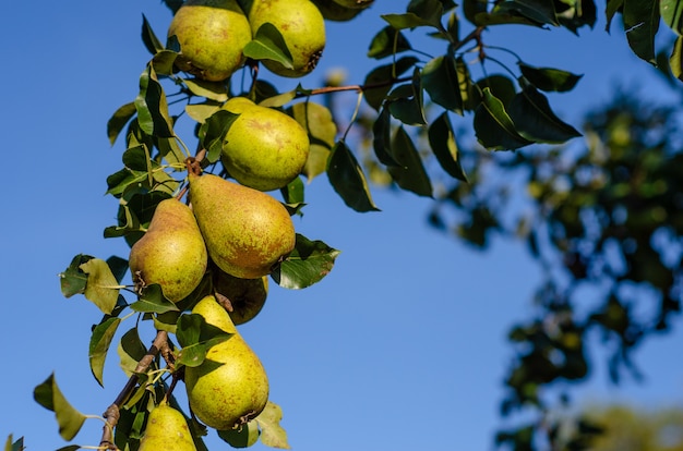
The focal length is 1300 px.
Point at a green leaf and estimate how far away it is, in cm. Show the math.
Location: (316, 134)
Endpoints: (311, 101), (321, 173)
Span in the image = √((321 - 311)² + (173 - 101)²) = 73 px
Real span ≈ 6.3 cm
Distance from the camera = focal length · real span / span in the image = 1300 · 6.3 / 73 = 112.2 cm
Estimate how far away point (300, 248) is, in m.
0.95
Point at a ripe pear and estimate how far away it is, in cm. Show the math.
Location: (227, 378)
Endpoints: (213, 296), (232, 428)
Span in the image = √((232 - 213)² + (428 - 296)²) = 133 px
Real span ≈ 9.2 cm
Distance from the camera = focal length · real span / span in the image = 1300 · 9.2 / 133 = 89.9 cm
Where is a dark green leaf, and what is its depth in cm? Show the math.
Location: (153, 106)
Endpoints: (147, 64), (159, 136)
Span in the image = √((159 - 147)² + (136 - 64)²) = 73 px
Real span ≈ 5.5 cm
Distance from the camera = focal length · real span / span in the image = 1300 · 5.5 / 73 = 97.9 cm
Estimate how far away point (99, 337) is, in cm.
90.7
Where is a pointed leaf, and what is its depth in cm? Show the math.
Location: (538, 119)
Endpoints: (513, 99), (567, 139)
Span in the image = √((567 - 513)² + (139 - 99)²) = 67 px
Real span ≈ 5.6 cm
Distance from the camera = focal length · real span / span in the image = 1300 · 5.6 / 67 = 108.7 cm
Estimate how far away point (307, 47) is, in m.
1.03
